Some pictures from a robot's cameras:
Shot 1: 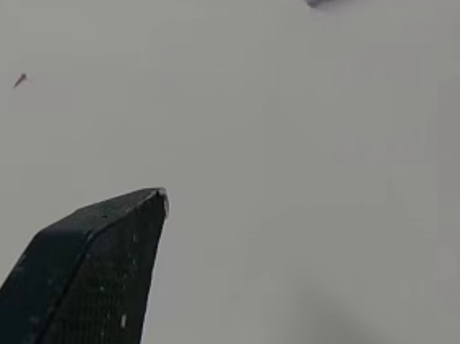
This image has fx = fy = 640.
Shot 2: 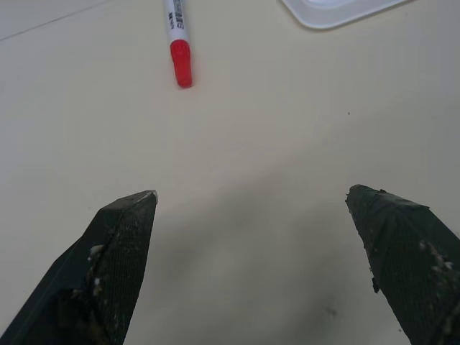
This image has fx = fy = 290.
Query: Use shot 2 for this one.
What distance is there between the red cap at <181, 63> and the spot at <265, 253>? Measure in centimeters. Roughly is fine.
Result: 14
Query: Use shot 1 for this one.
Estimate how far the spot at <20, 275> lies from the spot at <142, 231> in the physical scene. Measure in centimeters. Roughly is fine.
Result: 3
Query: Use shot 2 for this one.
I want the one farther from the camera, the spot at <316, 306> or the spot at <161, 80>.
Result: spot at <161, 80>
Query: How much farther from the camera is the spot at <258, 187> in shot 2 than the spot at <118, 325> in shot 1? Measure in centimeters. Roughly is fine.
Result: 7
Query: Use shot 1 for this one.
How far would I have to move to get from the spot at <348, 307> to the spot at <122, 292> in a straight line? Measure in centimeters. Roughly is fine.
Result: 8
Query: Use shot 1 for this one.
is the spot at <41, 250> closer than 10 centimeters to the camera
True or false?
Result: True.
